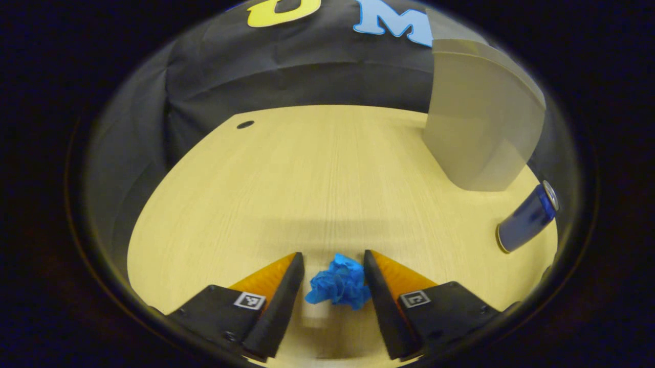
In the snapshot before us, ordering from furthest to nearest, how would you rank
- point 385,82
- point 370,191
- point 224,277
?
point 385,82, point 370,191, point 224,277

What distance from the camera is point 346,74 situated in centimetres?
44.1

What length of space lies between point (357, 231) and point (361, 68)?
0.595 m

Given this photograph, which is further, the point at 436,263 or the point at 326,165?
the point at 326,165

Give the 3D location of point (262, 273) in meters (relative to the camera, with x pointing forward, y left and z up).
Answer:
(0.096, 0.047, -0.069)

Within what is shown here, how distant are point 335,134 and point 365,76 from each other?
0.370 meters

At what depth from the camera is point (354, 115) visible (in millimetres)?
398

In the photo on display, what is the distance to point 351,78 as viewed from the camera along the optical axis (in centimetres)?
45.3

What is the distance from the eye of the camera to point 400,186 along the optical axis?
0.207 meters

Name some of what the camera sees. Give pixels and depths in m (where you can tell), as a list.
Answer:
- bench [286, 179]: 0.226 m
- crumpled paper [339, 282]
- pop can [527, 218]
- garbage bin [481, 122]

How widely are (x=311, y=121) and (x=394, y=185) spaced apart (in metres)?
0.286

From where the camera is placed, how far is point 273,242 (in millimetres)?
161

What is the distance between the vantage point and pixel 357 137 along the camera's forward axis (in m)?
0.303

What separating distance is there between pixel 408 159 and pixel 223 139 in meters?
0.446

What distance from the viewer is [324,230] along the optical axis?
168 millimetres

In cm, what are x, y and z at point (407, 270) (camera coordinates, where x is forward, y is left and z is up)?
(9.5, -5.7, -6.7)

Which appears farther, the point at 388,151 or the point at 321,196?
the point at 388,151

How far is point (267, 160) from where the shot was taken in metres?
0.264
